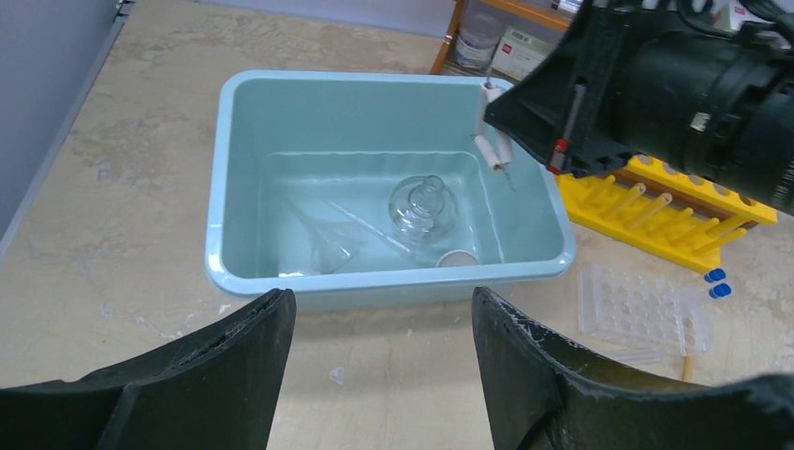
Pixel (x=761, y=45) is 13.3 in above the work surface.
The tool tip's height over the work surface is 10.9 in.
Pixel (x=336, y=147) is 2.1 in above the work surface.
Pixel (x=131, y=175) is 0.0 in above the work surface.
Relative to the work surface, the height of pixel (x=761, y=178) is 12.5 in.
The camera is 16.5 in above the work surface.
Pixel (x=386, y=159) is 1.3 in above the work surface.
